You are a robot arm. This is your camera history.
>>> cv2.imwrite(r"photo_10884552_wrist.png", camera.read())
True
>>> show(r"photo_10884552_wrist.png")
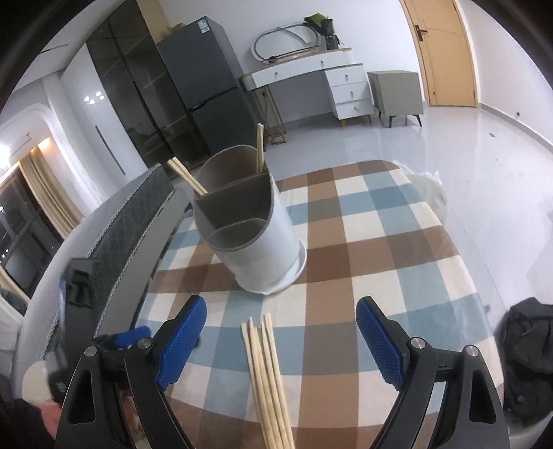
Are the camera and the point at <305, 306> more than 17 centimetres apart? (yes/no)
Yes
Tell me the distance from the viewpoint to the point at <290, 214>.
Approx. 41.6 centimetres
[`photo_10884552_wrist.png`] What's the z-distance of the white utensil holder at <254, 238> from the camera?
Approx. 22.6 centimetres
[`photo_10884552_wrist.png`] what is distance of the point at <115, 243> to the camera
Approx. 69.5 centimetres
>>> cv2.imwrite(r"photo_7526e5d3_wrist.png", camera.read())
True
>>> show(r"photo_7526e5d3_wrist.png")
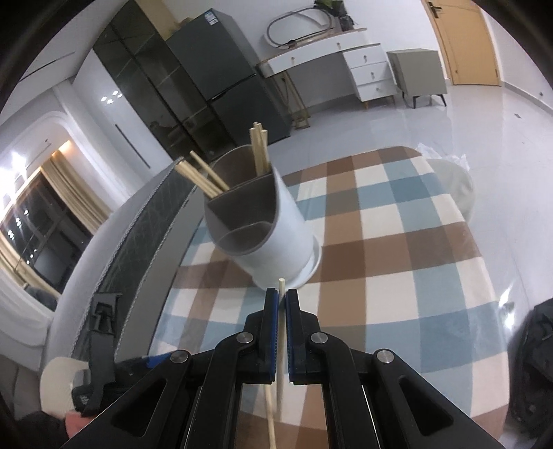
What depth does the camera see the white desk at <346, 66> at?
Approx. 126.3 centimetres
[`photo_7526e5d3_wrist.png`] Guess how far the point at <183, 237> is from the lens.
Approx. 99.7 centimetres
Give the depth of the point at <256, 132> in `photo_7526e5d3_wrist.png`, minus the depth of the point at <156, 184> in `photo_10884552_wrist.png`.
-79.5 centimetres
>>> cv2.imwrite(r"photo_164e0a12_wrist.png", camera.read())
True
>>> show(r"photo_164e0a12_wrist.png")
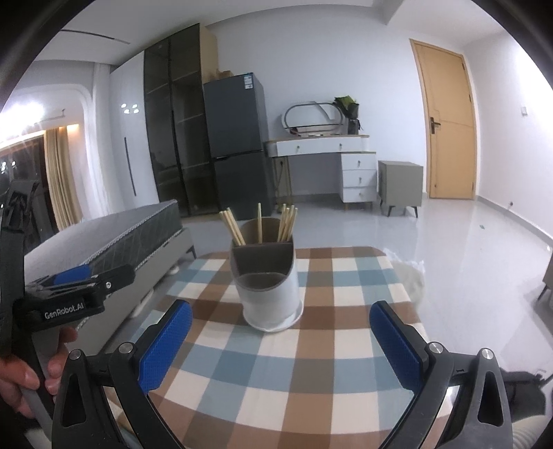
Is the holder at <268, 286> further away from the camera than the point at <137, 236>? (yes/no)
No
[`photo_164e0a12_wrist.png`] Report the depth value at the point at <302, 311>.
Approx. 39.0 centimetres
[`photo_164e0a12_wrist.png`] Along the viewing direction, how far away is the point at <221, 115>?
Approx. 163.1 centimetres
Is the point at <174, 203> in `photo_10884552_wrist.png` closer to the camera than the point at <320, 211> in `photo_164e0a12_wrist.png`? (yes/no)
Yes
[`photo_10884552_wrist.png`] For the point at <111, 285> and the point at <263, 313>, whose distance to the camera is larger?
The point at <111, 285>
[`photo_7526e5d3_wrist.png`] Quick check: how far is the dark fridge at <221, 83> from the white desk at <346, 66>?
Approx. 103.5 centimetres
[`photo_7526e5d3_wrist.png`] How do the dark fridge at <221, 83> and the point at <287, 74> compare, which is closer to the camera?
The dark fridge at <221, 83>
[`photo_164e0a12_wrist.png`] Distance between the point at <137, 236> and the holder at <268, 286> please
Approx. 86.3 centimetres
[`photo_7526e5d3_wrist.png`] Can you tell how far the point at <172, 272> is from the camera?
Approx. 90.0 centimetres
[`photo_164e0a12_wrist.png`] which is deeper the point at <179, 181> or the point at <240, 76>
The point at <179, 181>
